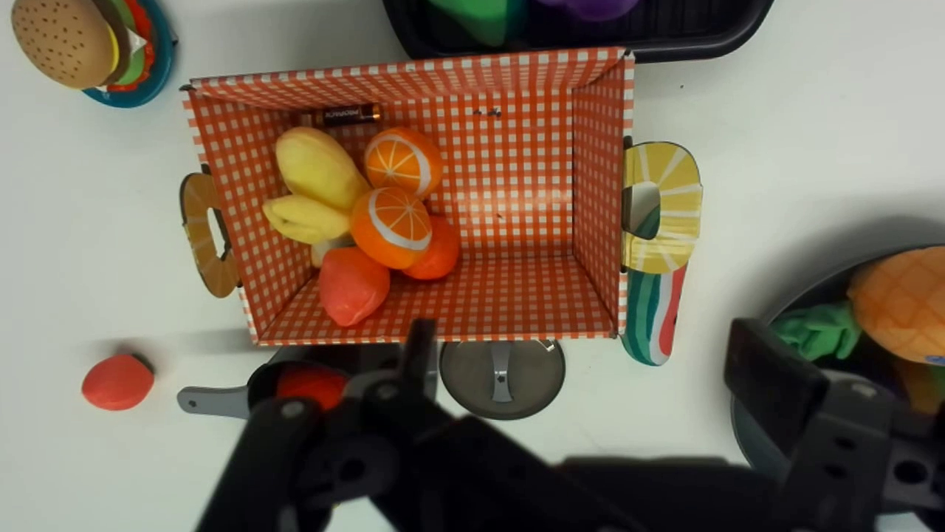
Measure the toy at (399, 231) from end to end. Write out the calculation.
Physical size ≈ 5.5 cm
Endpoints: (357, 203), (426, 249)
Size in pixels = √((426 - 357)² + (249 - 203)²) = 83 px
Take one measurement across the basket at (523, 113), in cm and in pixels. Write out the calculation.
Physical size ≈ 26.2 cm
Endpoints: (182, 206), (622, 192)
Size in pixels = √((622 - 182)² + (206 - 192)²) = 440 px
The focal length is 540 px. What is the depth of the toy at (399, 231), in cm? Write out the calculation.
Depth = focal length × physical size / size in pixels = 540 × 5.5 / 83 = 35.8 cm
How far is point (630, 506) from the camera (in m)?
0.084
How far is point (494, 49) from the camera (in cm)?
35.8
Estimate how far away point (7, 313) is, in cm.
52.7
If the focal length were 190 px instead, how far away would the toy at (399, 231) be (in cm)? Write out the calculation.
Depth = focal length × physical size / size in pixels = 190 × 5.5 / 83 = 12.6 cm
